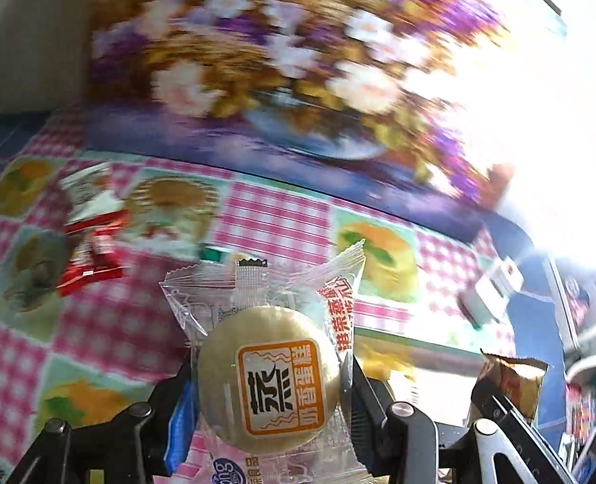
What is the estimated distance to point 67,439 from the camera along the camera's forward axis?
47mm

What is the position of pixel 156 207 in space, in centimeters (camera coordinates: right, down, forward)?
(-15.5, -4.1, 30.3)

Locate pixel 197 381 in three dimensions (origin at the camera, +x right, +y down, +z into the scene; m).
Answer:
(-0.033, 0.046, 0.086)

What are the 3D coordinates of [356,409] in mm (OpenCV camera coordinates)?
(20, 52, 82)

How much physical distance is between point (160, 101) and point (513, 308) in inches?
22.17

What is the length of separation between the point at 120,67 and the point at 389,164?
35.4cm

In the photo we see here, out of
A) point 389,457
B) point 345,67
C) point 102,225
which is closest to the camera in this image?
point 389,457

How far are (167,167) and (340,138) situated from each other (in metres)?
0.21

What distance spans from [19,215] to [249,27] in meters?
0.35

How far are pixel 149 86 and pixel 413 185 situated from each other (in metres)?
0.35

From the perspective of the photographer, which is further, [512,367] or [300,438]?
[512,367]

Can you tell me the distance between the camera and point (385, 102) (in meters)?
0.30

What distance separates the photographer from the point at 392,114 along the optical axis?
309mm

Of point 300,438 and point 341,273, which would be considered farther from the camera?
point 341,273

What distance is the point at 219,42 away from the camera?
265 millimetres

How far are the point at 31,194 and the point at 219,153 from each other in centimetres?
26.5

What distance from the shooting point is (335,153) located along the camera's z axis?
0.34m

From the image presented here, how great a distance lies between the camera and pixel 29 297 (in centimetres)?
20.2

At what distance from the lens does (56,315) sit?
0.20 m

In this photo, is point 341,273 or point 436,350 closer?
point 341,273

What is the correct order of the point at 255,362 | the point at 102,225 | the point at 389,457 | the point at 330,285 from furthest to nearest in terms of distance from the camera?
1. the point at 102,225
2. the point at 330,285
3. the point at 255,362
4. the point at 389,457

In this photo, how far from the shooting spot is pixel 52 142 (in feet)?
1.09

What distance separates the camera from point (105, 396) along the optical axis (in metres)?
0.18
